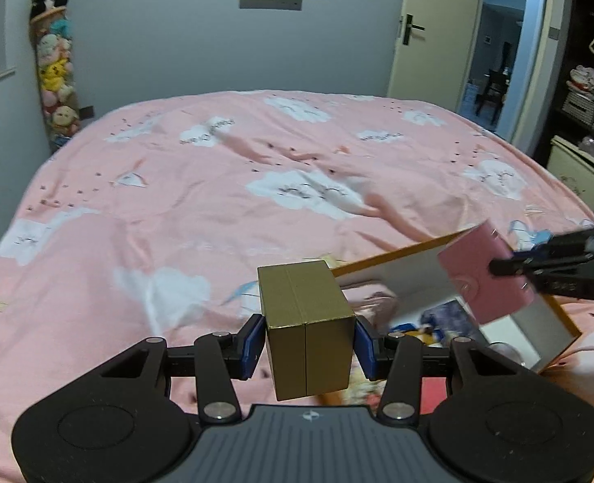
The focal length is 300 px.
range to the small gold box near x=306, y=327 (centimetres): 13.3
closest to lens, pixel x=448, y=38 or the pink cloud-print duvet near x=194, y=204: pink cloud-print duvet near x=194, y=204
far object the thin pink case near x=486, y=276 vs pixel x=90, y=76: pixel x=90, y=76
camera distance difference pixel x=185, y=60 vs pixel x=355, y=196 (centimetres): 106.9
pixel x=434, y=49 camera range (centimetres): 188.4
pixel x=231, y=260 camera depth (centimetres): 44.0
